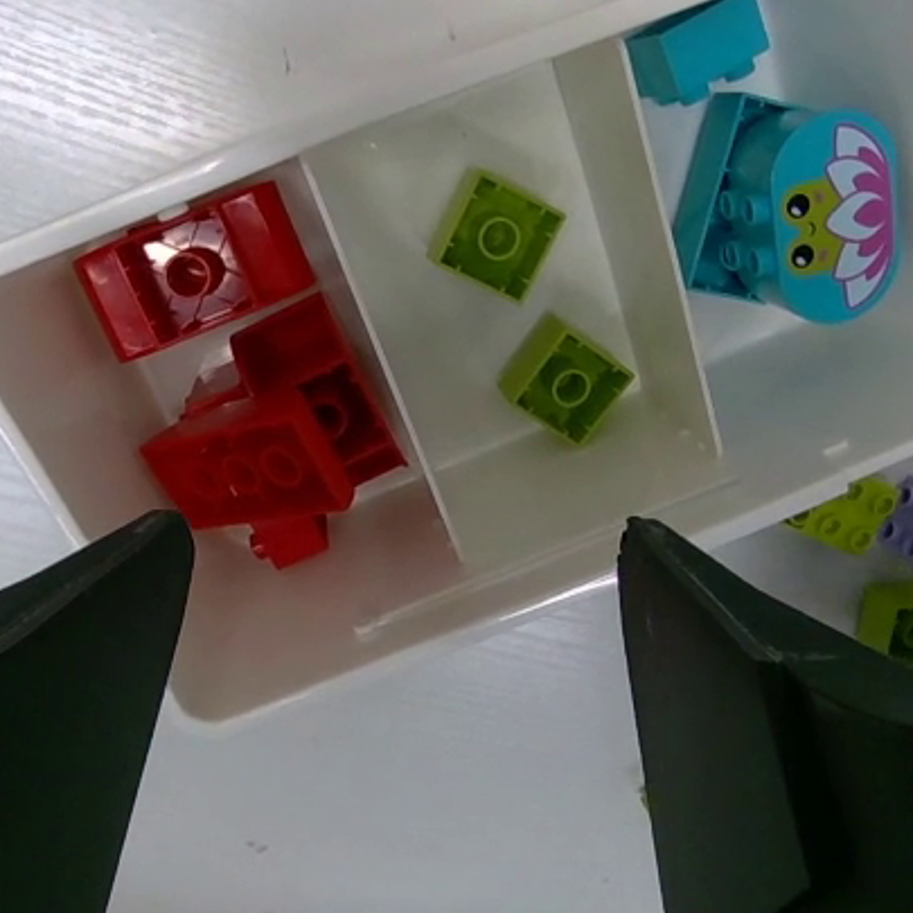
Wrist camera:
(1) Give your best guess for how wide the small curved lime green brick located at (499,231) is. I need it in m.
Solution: 0.034
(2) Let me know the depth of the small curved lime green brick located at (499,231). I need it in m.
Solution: 0.279
